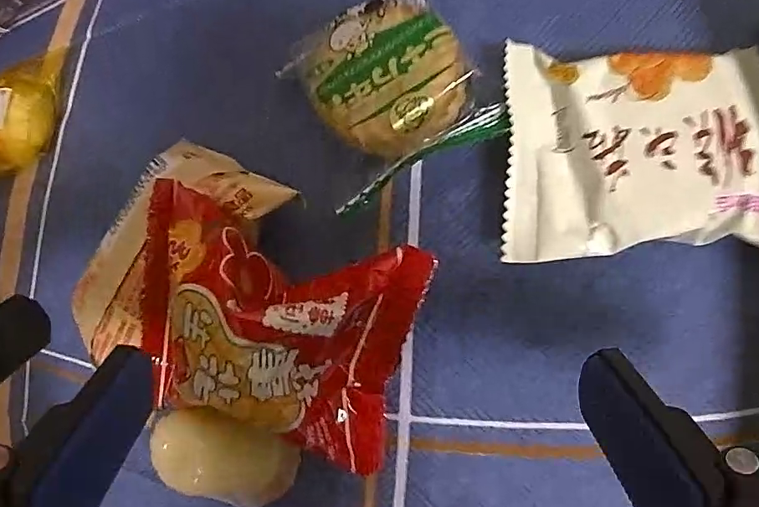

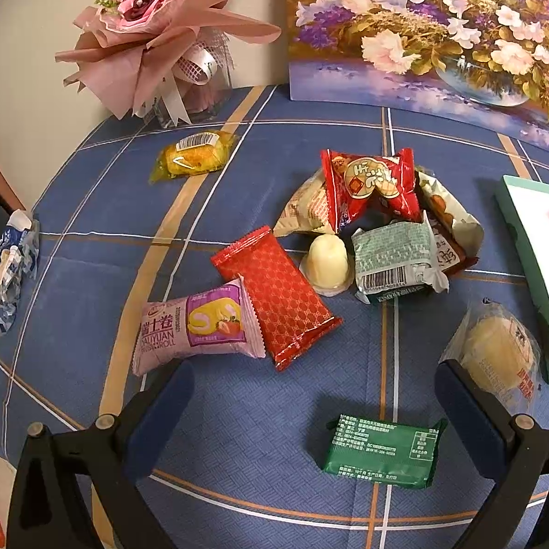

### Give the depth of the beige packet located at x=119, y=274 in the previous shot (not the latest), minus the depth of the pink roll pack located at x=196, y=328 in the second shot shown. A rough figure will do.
-0.04 meters

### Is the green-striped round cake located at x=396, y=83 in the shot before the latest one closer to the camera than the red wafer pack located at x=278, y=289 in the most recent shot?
yes

